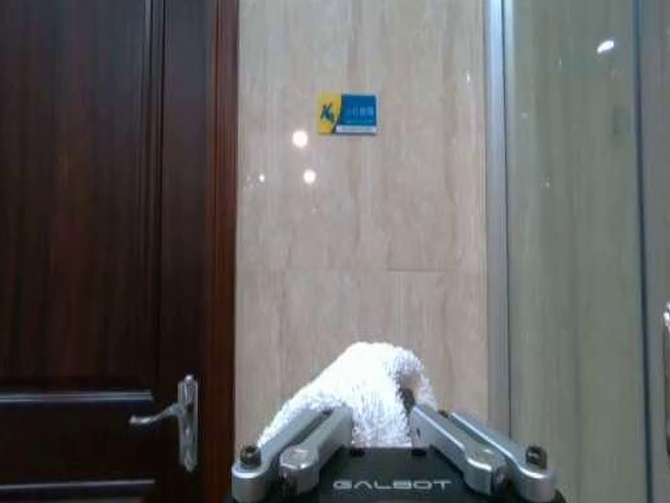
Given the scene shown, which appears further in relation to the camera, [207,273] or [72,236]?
[72,236]

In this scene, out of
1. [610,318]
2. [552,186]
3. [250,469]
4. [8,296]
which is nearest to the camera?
[250,469]

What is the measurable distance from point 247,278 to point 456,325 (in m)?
0.415

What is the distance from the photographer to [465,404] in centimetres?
82.4

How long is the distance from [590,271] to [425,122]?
0.394m

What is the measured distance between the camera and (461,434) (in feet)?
0.455

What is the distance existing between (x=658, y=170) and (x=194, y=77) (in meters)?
0.860

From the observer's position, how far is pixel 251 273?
836 mm

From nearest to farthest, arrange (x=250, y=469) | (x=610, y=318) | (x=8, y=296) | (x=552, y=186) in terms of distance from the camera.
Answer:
1. (x=250, y=469)
2. (x=610, y=318)
3. (x=552, y=186)
4. (x=8, y=296)

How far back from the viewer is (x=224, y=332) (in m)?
0.810

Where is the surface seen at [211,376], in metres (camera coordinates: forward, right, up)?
(0.807, -0.231, -0.175)

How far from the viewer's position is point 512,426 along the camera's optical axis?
2.560 feet

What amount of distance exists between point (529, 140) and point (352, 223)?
36.6cm

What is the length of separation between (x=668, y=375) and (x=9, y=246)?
115.3cm

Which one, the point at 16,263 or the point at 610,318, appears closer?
the point at 610,318

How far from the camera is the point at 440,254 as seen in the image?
2.756 feet

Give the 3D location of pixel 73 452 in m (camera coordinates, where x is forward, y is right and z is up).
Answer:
(0.912, -0.547, -0.317)

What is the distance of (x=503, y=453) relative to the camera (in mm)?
125

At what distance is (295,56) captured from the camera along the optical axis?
86.2 cm

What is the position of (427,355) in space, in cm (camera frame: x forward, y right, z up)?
(83.5, 18.4, -15.4)

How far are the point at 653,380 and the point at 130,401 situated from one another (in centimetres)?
92.1

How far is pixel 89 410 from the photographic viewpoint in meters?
0.917

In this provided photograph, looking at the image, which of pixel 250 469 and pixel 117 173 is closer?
pixel 250 469
